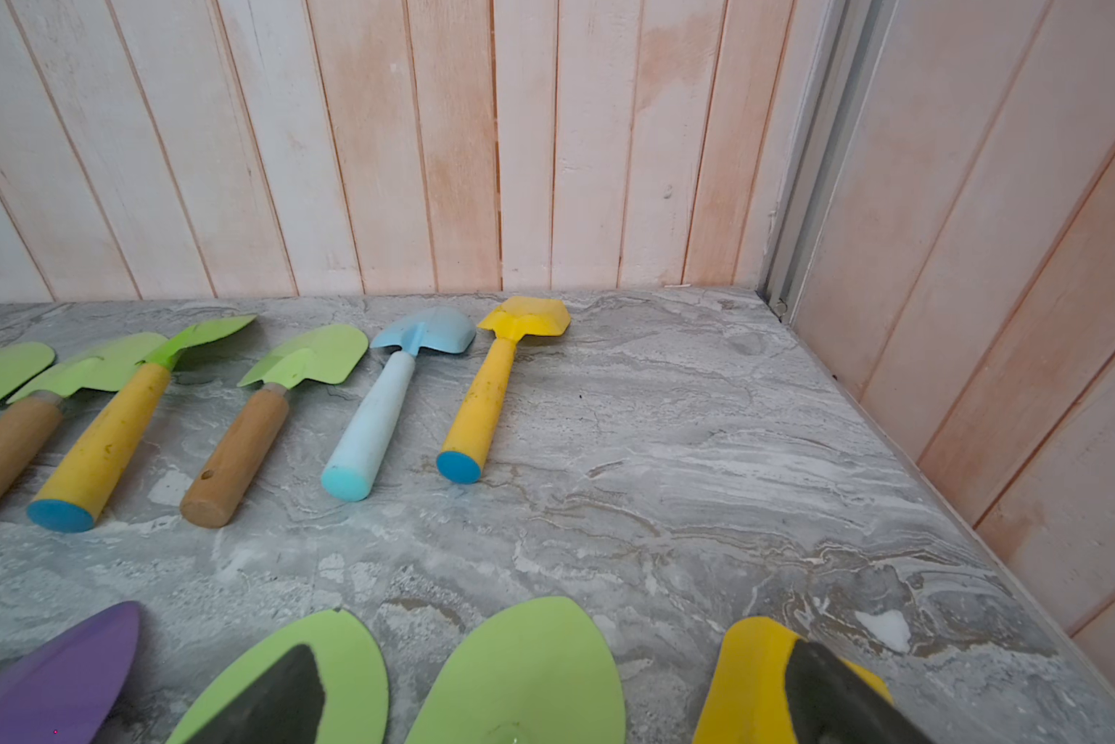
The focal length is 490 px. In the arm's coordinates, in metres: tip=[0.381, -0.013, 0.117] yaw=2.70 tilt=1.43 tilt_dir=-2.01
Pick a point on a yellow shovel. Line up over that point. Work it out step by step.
Yellow shovel: at (523, 317)
Where the gripper would land: below the picture
Error right in the picture ≈ -0.030 m
Error up in the picture ≈ 0.274 m
Picture right, in the arm's axes = (cos(yaw), sin(yaw)) = (cos(2.70), sin(2.70)) = (-0.904, 0.427)
Picture up, in the arm's axes = (-sin(yaw), cos(yaw)) = (-0.427, -0.904)
Move = error right × picture right + error up × picture up = -0.030 × (-0.904, 0.427) + 0.274 × (-0.427, -0.904) = (-0.090, -0.261) m
Goal = tip + move = (0.381, -0.013) + (-0.090, -0.261) = (0.291, -0.274) m
Distance to move = √((-0.090)² + (-0.261)²) = 0.276 m
Lined up already (within 0.02 m)? 0.276 ≥ 0.02, so no
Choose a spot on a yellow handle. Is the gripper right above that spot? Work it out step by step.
Yellow handle: at (68, 504)
Where the gripper would land: below the picture
Error right in the picture ≈ -0.238 m
Error up in the picture ≈ 0.112 m
Picture right, in the arm's axes = (cos(yaw), sin(yaw)) = (cos(2.70), sin(2.70)) = (-0.904, 0.427)
Picture up, in the arm's axes = (-sin(yaw), cos(yaw)) = (-0.427, -0.904)
Move = error right × picture right + error up × picture up = -0.238 × (-0.904, 0.427) + 0.112 × (-0.427, -0.904) = (0.167, -0.203) m
Goal = tip + move = (0.381, -0.013) + (0.167, -0.203) = (0.548, -0.216) m
Distance to move = √(0.167² + (-0.203)²) = 0.263 m
Lined up (within 0.02 m)? 0.263 ≥ 0.02, so no
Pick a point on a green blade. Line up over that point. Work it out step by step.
Green blade: at (320, 356)
Where the gripper would land: below the picture
Error right in the picture ≈ -0.170 m
Error up in the picture ≈ 0.243 m
Picture right, in the arm's axes = (cos(yaw), sin(yaw)) = (cos(2.70), sin(2.70)) = (-0.904, 0.427)
Picture up, in the arm's axes = (-sin(yaw), cos(yaw)) = (-0.427, -0.904)
Move = error right × picture right + error up × picture up = -0.170 × (-0.904, 0.427) + 0.243 × (-0.427, -0.904) = (0.050, -0.292) m
Goal = tip + move = (0.381, -0.013) + (0.050, -0.292) = (0.431, -0.305) m
Distance to move = √(0.050² + (-0.292)²) = 0.296 m
Lined up already (within 0.02 m)? 0.296 ≥ 0.02, so no
